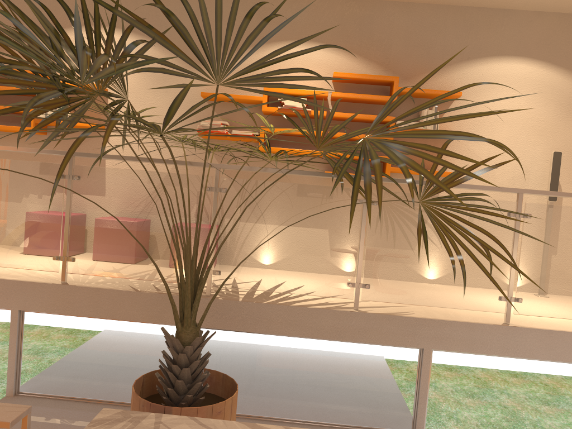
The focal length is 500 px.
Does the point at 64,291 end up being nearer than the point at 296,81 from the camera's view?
Yes

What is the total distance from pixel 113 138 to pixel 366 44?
2.56 m

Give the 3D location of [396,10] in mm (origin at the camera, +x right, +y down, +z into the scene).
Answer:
(1025, -1897, 4602)

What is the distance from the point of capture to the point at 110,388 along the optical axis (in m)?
3.39

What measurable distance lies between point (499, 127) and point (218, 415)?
3619mm

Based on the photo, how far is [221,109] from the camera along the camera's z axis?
15.4 feet

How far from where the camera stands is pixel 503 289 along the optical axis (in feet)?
10.7

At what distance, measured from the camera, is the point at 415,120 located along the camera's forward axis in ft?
6.33

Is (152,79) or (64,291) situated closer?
(64,291)

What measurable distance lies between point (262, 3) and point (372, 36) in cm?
303

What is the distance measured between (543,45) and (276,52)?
3533mm

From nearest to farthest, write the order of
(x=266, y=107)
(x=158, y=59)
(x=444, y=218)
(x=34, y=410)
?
(x=158, y=59)
(x=444, y=218)
(x=34, y=410)
(x=266, y=107)

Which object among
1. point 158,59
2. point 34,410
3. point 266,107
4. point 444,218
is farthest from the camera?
point 266,107

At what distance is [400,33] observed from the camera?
15.1 ft

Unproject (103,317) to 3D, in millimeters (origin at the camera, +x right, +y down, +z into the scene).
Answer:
(-1228, 694, 3335)

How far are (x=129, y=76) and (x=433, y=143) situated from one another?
2.94 m

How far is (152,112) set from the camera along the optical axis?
15.5 feet

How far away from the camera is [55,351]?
3.40 meters

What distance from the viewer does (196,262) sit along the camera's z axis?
282 cm

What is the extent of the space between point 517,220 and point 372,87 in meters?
2.40

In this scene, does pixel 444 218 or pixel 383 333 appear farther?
pixel 383 333

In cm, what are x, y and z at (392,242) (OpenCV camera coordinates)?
(70, 19, 327)

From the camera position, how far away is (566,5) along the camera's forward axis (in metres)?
4.39
